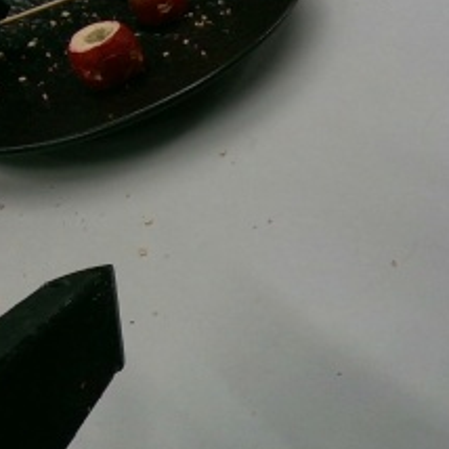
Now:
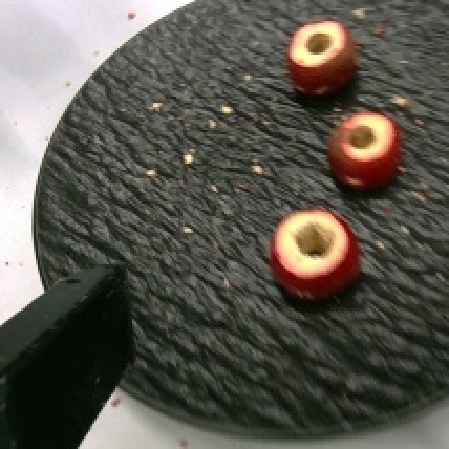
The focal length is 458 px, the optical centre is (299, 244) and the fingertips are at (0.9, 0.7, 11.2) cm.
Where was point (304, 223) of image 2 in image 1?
[92, 28]
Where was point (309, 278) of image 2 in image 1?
[87, 50]
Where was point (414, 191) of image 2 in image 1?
[197, 23]
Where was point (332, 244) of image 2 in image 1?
[110, 33]
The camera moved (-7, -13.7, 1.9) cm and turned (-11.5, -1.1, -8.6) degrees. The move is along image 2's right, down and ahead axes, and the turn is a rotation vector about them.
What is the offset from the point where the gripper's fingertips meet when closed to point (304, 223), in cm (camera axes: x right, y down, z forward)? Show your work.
Match in image 1: (92, 28)
Lens distortion: small
Without the rotation = (92, 28) rotated by (11.5, 1.1, 8.6) degrees = (122, -129)
Disparity in y = -129 - 223 = -352 px
Pixels from centre = -129 - 244 = -373 px
Depth = (focal length * move down - pixels from centre * move ahead) / disparity = (458 * (-13.7) - (-373) * 1.9) / (-352) = (-6274.6 - (-708.7)) / (-352) = -5565.9 / (-352) = 15.8 cm
Right of the camera = (x - centre x) * depth / focal length = (304 - 299) * 15.8 / 458 = 0.2 cm
Down from the camera = (y - centre y) * depth / focal length = (223 - 244) * 15.8 / 458 = -0.7 cm
From the fingertips = (right, down, depth) - fingertips = (0.2, -0.7, 15.8) - (0.9, 0.7, 11.2) = (-0.7, -1.4, 4.6) cm
Is that point where the fingertips would close? no
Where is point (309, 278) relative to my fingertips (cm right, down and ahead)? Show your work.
Match in image 1: (87, 50)
Lens distortion: small
Without the rotation = (87, 50) rotated by (11.5, 1.1, 8.6) degrees = (114, -102)
Disparity in y = -102 - 278 = -380 px
Pixels from centre = -102 - 244 = -346 px
Depth = (focal length * move down - pixels from centre * move ahead) / disparity = (458 * (-13.7) - (-346) * 1.9) / (-380) = (-6274.6 - (-657.4)) / (-380) = -5617.2 / (-380) = 14.8 cm
Right of the camera = (x - centre x) * depth / focal length = (309 - 299) * 14.8 / 458 = 0.3 cm
Down from the camera = (y - centre y) * depth / focal length = (278 - 244) * 14.8 / 458 = 1.1 cm
From the fingertips = (right, down, depth) - fingertips = (0.3, 1.1, 14.8) - (0.9, 0.7, 11.2) = (-0.6, 0.4, 3.6) cm
Is that point where the fingertips would close? no
